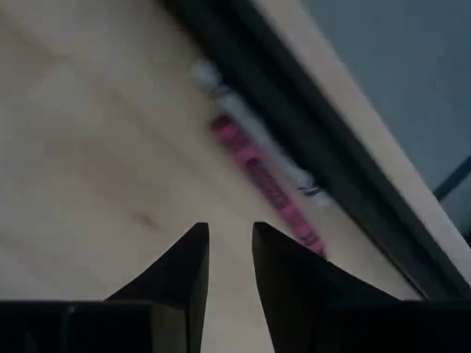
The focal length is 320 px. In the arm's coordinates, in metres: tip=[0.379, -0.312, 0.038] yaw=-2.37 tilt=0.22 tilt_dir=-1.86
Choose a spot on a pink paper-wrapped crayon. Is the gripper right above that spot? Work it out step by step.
Pink paper-wrapped crayon: pixel (264, 186)
Going straight down, the gripper lands at: (212, 200)
Offset right in the picture: about 0.024 m
Offset up in the picture: about 0.006 m
Picture right, in the arm's axes = (cos(yaw), sin(yaw)) = (cos(-2.37), sin(-2.37)) = (-0.717, -0.697)
Picture up, in the arm's axes = (-sin(yaw), cos(yaw)) = (0.697, -0.717)
Move = offset right * picture right + offset up * picture up = 0.024 * (-0.717, -0.697) + 0.006 * (0.697, -0.717) = (-0.013, -0.021) m
Goal = tip + move = (0.379, -0.312) + (-0.013, -0.021) = (0.366, -0.333) m
Length of the move = sqrt((-0.013)^2 + (-0.021)^2) = 0.025 m
Lined up (within 0.02 m)? 0.025 >= 0.02, so no
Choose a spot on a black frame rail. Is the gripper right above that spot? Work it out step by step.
Black frame rail: pixel (318, 108)
Going straight down, the gripper lands at: (212, 200)
Offset right in the picture: about 0.036 m
Offset up in the picture: about 0.042 m
Picture right, in the arm's axes = (cos(yaw), sin(yaw)) = (cos(-2.37), sin(-2.37)) = (-0.717, -0.697)
Picture up, in the arm's axes = (-sin(yaw), cos(yaw)) = (0.697, -0.717)
Move = offset right * picture right + offset up * picture up = 0.036 * (-0.717, -0.697) + 0.042 * (0.697, -0.717) = (0.003, -0.055) m
Goal = tip + move = (0.379, -0.312) + (0.003, -0.055) = (0.382, -0.367) m
Length of the move = sqrt(0.003^2 + (-0.055)^2) = 0.055 m
Lined up (within 0.02 m)? 0.055 >= 0.02, so no
